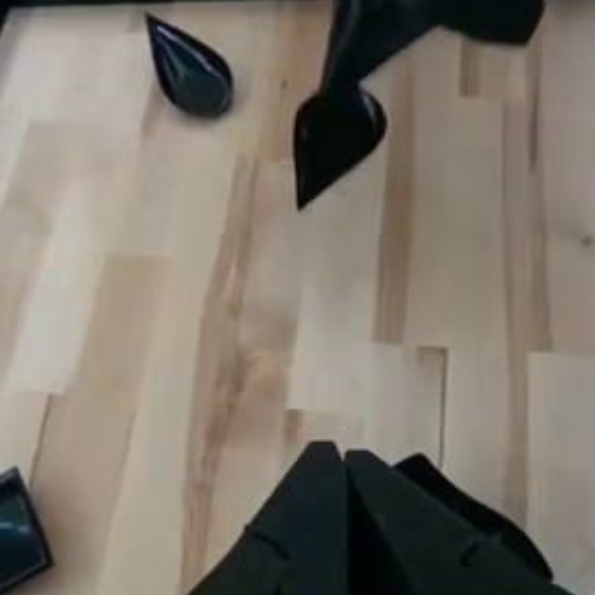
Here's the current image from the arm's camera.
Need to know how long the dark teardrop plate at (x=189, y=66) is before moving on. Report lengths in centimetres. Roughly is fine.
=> Roughly 7 centimetres.
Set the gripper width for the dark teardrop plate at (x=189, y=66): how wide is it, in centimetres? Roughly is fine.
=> Roughly 4 centimetres.
